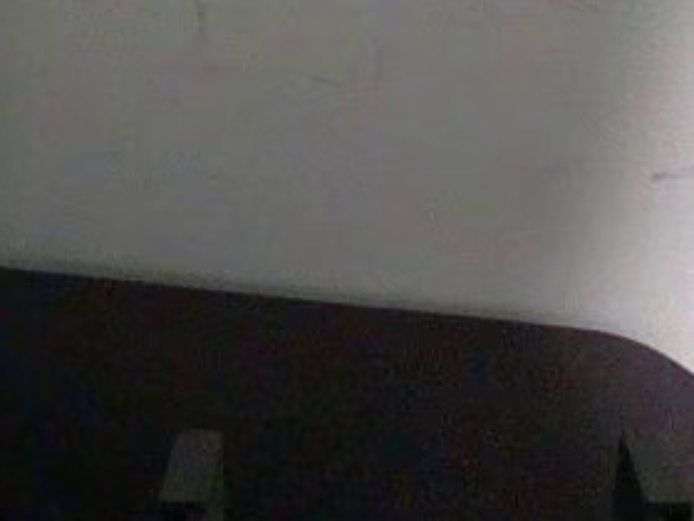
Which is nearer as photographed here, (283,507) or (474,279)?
(283,507)

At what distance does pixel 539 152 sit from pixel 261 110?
10.9 centimetres

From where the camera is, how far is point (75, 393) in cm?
33.1

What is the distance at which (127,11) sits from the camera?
0.323 meters

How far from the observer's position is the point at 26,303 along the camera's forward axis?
0.359 metres

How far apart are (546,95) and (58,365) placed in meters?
0.199

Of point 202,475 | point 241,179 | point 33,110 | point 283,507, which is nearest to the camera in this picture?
point 202,475

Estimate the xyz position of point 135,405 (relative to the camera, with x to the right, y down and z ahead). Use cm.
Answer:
(-7.0, 4.7, 33.3)

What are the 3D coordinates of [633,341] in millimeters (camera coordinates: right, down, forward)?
(124, 34, 424)

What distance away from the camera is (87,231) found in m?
0.378

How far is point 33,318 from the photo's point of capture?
0.353m

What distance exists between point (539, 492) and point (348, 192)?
129mm

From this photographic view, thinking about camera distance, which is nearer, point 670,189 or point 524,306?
point 670,189

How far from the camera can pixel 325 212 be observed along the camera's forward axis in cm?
38.3

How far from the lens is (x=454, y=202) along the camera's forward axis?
0.386m

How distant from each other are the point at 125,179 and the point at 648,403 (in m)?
0.223

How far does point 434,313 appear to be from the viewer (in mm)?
412

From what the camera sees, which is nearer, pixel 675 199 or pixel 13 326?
pixel 13 326

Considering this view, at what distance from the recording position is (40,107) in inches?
13.50

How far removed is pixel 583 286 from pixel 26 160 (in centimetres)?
23.3

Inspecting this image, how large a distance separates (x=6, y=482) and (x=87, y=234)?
0.111 metres

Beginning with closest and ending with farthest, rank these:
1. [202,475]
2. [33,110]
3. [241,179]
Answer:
[202,475], [33,110], [241,179]

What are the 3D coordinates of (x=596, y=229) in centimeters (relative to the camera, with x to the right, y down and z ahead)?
(10.3, -1.3, 40.2)
